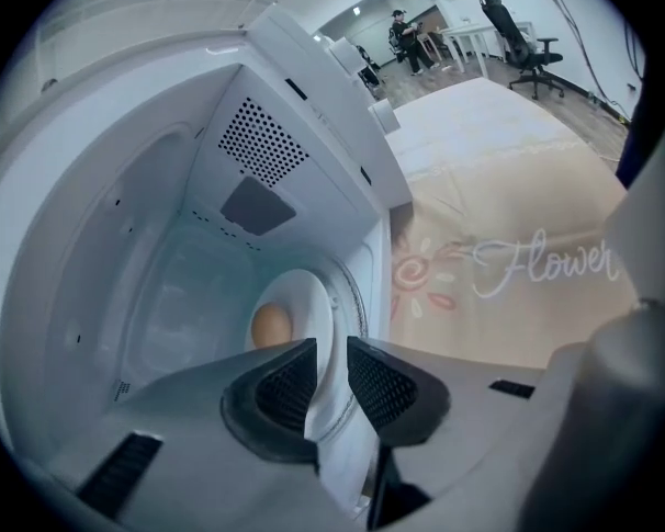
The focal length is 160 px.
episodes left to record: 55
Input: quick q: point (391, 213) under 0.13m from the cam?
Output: No
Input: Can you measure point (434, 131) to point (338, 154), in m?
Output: Roughly 0.275m
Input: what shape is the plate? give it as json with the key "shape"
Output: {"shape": "round"}
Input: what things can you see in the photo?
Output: a microwave, an egg, a plate, gripper jaws, a tablecloth, an office chair, a person
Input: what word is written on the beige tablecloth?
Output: flower
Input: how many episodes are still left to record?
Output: 55 episodes
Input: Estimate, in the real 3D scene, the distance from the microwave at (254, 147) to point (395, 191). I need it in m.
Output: Roughly 0.156m
